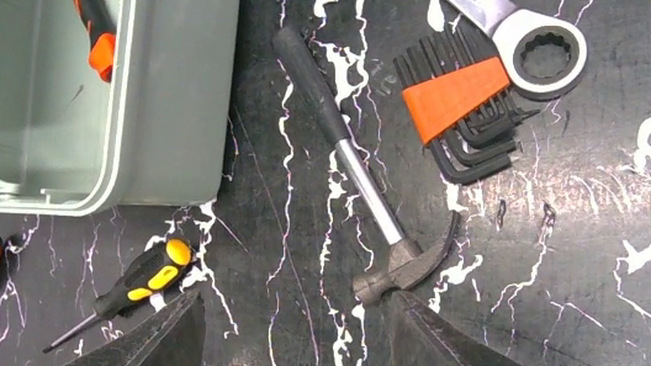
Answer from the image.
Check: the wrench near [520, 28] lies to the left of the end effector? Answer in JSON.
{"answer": false}
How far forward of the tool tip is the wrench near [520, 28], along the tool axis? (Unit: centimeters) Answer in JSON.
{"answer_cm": 15.6}
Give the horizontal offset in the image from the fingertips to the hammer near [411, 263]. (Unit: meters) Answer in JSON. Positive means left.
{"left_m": -0.057}
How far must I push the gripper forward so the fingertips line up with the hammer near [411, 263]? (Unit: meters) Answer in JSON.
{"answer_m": 0.078}
